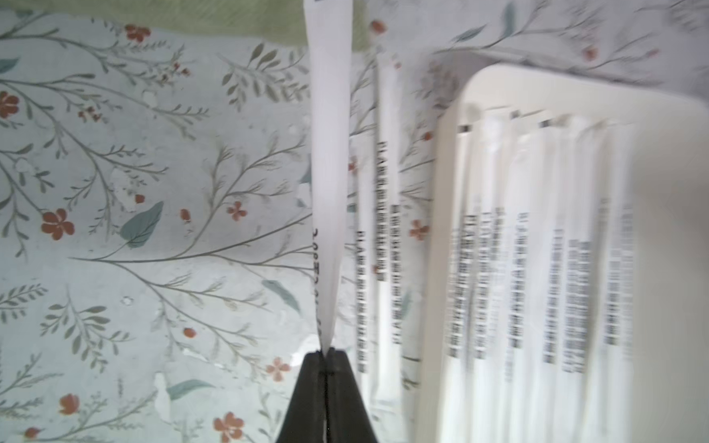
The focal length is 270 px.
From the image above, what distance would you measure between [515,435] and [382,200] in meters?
0.17

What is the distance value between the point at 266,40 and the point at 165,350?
0.20 m

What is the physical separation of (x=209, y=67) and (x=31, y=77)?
0.10 meters

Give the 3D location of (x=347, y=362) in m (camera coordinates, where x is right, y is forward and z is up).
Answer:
(-0.003, 0.078, -0.037)

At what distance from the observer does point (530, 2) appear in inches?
8.10

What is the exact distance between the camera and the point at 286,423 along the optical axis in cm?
6.2

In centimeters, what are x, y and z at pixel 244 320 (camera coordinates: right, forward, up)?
(-7.2, 17.0, -5.9)

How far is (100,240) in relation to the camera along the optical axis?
6.01 inches

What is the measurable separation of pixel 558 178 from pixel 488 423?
164 mm

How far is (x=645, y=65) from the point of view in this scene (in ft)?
0.74

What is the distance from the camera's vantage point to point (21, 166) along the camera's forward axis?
5.64 inches

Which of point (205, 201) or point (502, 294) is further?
point (502, 294)

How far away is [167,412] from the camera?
161 millimetres

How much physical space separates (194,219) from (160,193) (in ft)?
0.08

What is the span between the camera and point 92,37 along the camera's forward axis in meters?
0.15

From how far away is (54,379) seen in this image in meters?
0.15

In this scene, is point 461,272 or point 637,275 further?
point 637,275

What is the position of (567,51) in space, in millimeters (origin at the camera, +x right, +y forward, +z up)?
(158, 212, 119)

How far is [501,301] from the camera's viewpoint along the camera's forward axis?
189 mm

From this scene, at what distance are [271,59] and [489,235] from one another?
0.18 meters

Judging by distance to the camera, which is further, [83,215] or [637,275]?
[637,275]
